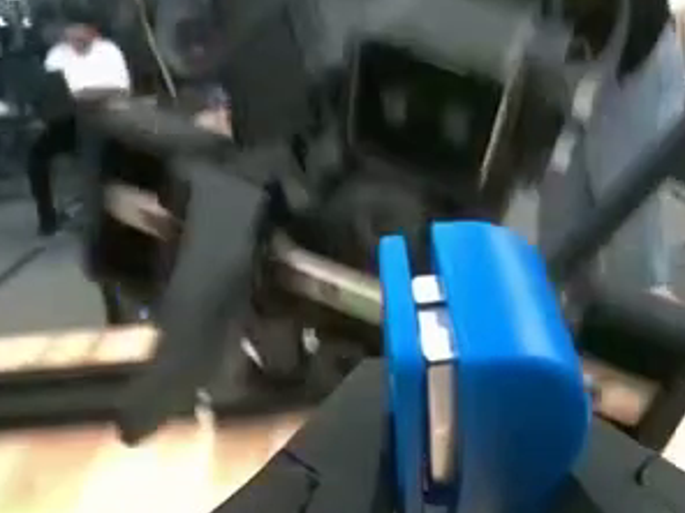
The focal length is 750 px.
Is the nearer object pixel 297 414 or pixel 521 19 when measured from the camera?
pixel 521 19

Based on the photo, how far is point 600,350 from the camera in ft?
0.638

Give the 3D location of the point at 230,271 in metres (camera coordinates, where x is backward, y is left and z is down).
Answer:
(-0.179, 0.026, 0.004)

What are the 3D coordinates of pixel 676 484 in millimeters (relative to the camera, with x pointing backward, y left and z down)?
(-67, -31, 21)

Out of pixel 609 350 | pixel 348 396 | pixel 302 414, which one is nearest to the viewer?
pixel 348 396

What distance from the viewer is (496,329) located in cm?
6.9

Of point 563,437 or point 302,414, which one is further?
point 302,414

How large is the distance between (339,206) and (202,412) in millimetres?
357

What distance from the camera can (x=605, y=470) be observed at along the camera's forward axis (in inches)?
2.73

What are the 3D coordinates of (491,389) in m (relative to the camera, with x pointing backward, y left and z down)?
(-0.067, -0.014, 0.012)

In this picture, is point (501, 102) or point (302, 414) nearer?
point (501, 102)

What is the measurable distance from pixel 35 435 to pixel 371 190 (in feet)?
1.343

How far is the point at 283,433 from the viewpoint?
499mm

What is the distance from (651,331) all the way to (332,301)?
88mm

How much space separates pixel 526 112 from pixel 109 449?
399 millimetres

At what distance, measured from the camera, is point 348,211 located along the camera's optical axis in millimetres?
215

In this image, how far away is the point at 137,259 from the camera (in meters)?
0.233

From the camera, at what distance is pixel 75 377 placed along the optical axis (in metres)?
0.576

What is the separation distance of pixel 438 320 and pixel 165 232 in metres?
0.171

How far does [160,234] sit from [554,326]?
180 millimetres

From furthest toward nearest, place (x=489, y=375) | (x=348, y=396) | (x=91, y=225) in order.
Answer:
(x=91, y=225) > (x=348, y=396) > (x=489, y=375)

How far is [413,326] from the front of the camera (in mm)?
75

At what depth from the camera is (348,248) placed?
8.49 inches
